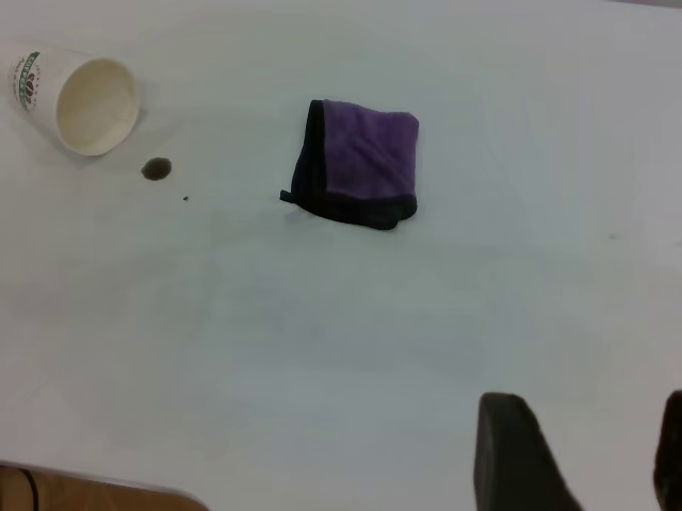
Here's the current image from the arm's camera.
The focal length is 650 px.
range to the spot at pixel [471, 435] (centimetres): 47
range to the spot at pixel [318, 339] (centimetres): 51
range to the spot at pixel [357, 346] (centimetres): 51
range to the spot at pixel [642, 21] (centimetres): 70
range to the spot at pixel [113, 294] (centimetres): 53
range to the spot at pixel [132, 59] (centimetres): 67
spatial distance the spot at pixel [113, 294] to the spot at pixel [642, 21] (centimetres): 61
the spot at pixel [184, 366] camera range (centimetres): 50
